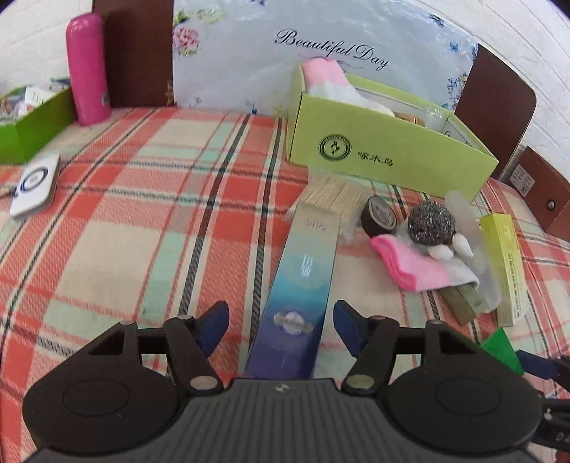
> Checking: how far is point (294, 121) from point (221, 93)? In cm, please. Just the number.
18.7
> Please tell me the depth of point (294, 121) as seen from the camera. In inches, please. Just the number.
10.5
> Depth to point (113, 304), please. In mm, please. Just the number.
160
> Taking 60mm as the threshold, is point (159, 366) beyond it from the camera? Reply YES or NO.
YES
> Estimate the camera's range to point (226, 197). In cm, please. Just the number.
24.7
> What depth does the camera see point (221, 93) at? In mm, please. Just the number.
372
